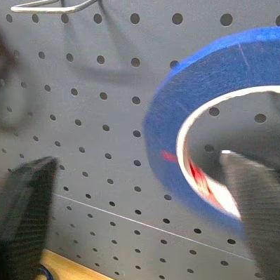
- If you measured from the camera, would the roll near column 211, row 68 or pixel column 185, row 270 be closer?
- That's the roll near column 211, row 68.
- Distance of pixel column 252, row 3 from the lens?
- It's roughly 137 millimeters from the lens.
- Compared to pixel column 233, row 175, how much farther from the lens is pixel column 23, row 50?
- Just about 100 millimeters.
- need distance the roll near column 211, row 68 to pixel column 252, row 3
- It's about 37 millimeters.
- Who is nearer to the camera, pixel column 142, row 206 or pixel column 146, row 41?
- It looks like pixel column 146, row 41 is nearer.
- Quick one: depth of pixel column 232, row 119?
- 166 millimeters from the camera.
